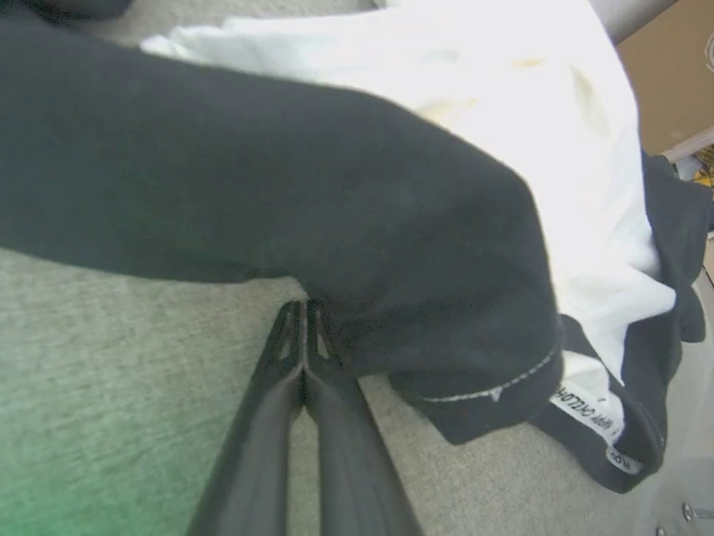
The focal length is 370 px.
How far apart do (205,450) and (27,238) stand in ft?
0.198

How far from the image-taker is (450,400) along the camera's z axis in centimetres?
10.0

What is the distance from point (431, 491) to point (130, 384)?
0.096m

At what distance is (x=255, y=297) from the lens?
0.097 metres

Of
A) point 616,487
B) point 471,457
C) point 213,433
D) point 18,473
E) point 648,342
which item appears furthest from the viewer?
point 648,342

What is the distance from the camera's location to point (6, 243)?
0.069 metres

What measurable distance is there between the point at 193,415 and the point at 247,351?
0.062 ft

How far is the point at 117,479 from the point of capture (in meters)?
0.071

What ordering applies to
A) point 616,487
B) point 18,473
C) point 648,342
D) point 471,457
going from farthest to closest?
point 648,342 > point 616,487 > point 471,457 > point 18,473

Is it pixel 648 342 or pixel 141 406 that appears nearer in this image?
pixel 141 406

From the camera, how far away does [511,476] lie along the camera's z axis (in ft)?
0.473

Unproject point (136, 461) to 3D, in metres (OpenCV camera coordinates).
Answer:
(-0.047, 0.041, 0.074)

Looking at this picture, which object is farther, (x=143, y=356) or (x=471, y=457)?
(x=471, y=457)

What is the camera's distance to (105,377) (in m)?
0.074

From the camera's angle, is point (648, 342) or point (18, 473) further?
point (648, 342)

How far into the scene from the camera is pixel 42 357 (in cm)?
6.8

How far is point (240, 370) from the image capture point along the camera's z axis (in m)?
0.091

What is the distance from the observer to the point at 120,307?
0.258 ft

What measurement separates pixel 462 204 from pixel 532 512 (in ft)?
0.424

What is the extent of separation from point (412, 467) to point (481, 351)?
51 mm

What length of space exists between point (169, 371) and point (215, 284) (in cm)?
2.3

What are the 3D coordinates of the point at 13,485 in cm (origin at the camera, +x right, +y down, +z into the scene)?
(-6.4, 4.1, 6.1)

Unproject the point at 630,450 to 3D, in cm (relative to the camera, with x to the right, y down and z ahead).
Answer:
(11.3, 7.5, 16.3)
